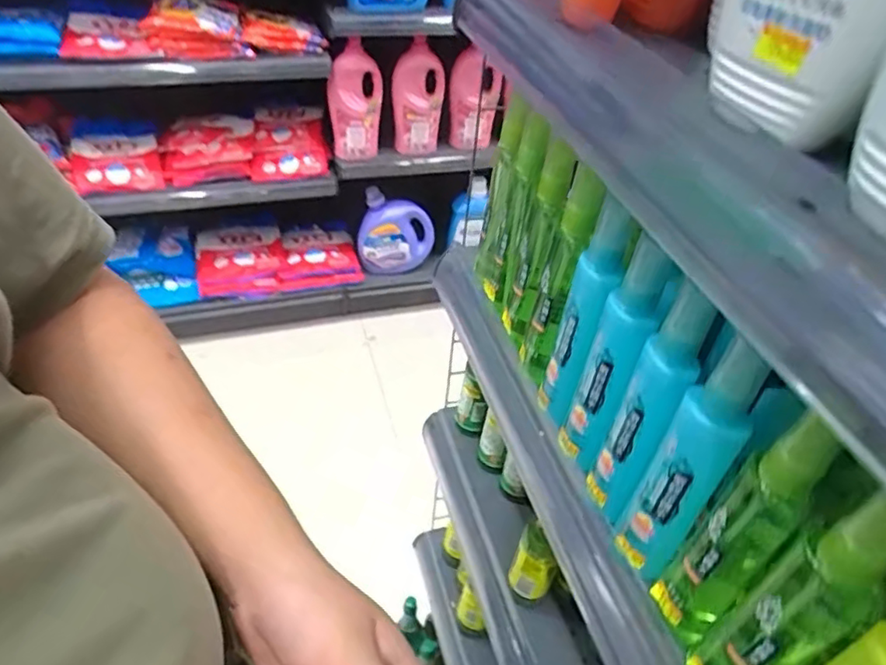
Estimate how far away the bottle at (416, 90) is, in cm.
158.6
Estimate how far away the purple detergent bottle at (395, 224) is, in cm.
186.1
